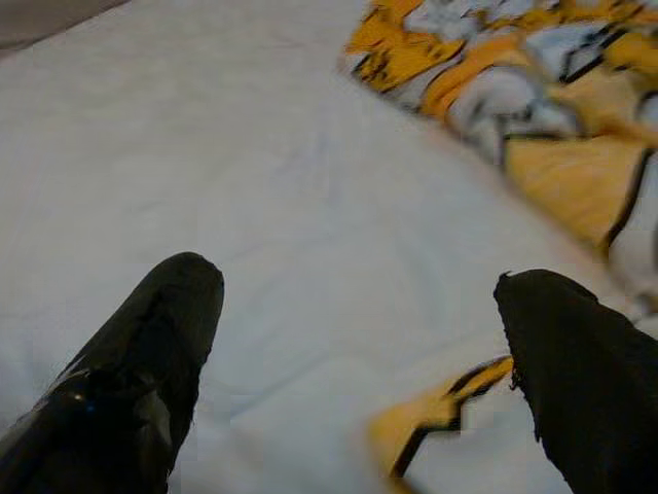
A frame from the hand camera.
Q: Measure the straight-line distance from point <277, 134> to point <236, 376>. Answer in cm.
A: 29.5
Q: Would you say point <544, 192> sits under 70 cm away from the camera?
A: yep
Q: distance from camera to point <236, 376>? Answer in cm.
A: 28.6
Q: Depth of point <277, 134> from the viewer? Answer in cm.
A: 48.5
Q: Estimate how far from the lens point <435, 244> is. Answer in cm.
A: 32.4
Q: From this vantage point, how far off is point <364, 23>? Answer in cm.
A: 66.9
